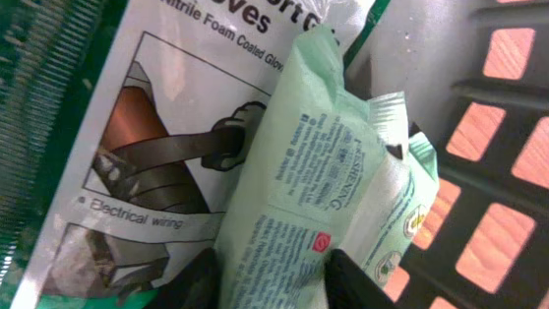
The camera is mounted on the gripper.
What's the z-distance of the spot at <76, 173> from the camera? Report lengths in metres. Answer: 0.071 metres
What's the z-distance of the spot at <258, 9> from the camera? Report lengths in metres. Answer: 0.079 metres
What's the z-distance of the spot at <37, 154> from the camera? Report lengths in metres. Answer: 0.068 metres
What's the z-distance of the spot at <22, 18> from the camera? Report lengths in metres. Answer: 0.060 metres
What's the z-distance of the spot at <104, 39> from the camera? Report lengths in metres. Answer: 0.067 metres
What's the z-distance of the spot at <91, 170> from the camera? Report lengths in metres. Answer: 0.072 metres
